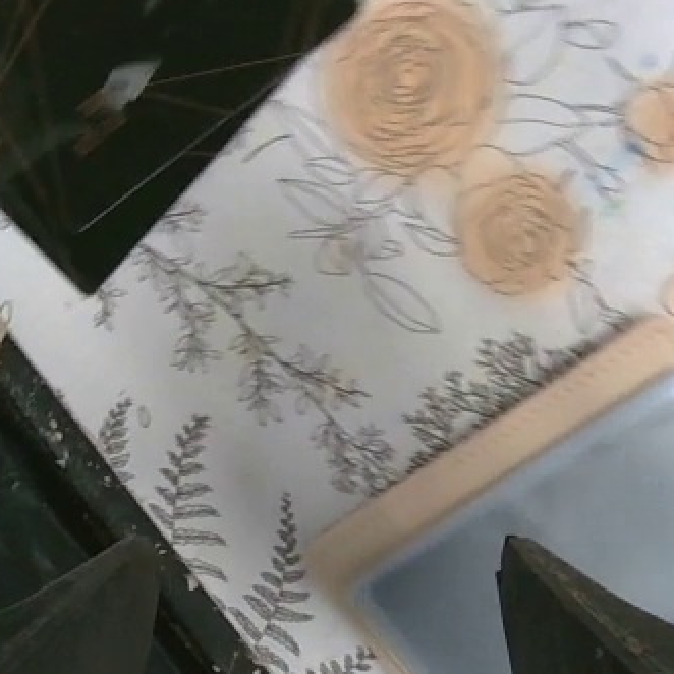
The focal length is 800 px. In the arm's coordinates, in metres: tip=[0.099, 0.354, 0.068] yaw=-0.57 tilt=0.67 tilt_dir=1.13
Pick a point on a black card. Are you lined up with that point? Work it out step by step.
Black card: pixel (113, 72)
Going straight down, the gripper lands at: (348, 488)
Gap right in the image ≈ -0.055 m
Gap up in the image ≈ 0.099 m
Image right, in the arm's axes = (cos(yaw), sin(yaw)) = (cos(-0.57), sin(-0.57)) = (0.842, -0.540)
Image up, in the arm's axes = (-sin(yaw), cos(yaw)) = (0.540, 0.842)
Move = gap right × image right + gap up × image up = -0.055 × (0.842, -0.540) + 0.099 × (0.540, 0.842) = (0.007, 0.113) m
New position = tip + move = (0.099, 0.354) + (0.007, 0.113) = (0.106, 0.467) m
Length of the move = √(0.007² + 0.113²) = 0.113 m
Lined up (within 0.02 m)? 0.113 ≥ 0.02, so no
